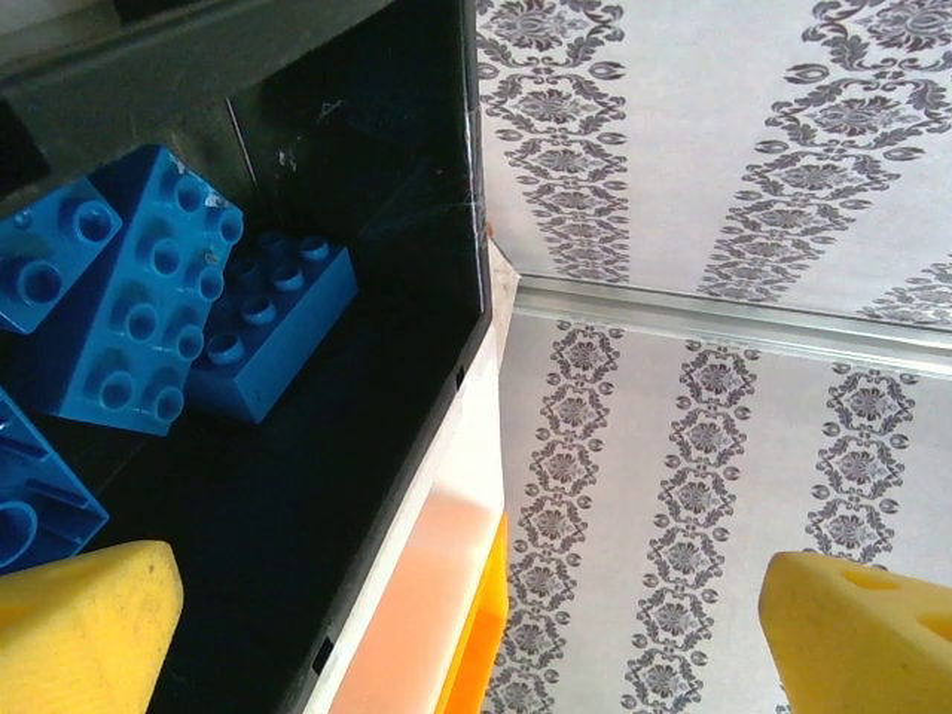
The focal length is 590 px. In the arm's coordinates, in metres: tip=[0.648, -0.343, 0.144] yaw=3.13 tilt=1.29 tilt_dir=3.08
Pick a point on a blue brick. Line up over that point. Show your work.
Blue brick: pixel (286, 296)
Going straight down, the gripper lands at: (55, 471)
Offset right in the picture ~ 0.078 m
Offset up in the picture ~ 0.007 m
Picture right, in the arm's axes = (cos(yaw), sin(yaw)) = (cos(3.13), sin(3.13)) = (-1.000, 0.012)
Picture up, in the arm's axes = (-sin(yaw), cos(yaw)) = (-0.012, -1.000)
Move = offset right * picture right + offset up * picture up = 0.078 * (-1.000, 0.012) + 0.007 * (-0.012, -1.000) = (-0.078, -0.006) m
New position = tip + move = (0.648, -0.343) + (-0.078, -0.006) = (0.570, -0.349) m
Length of the move = sqrt((-0.078)**2 + (-0.006)**2) = 0.078 m
Lined up to begin with (within 0.02 m)? 0.078 >= 0.02, so no
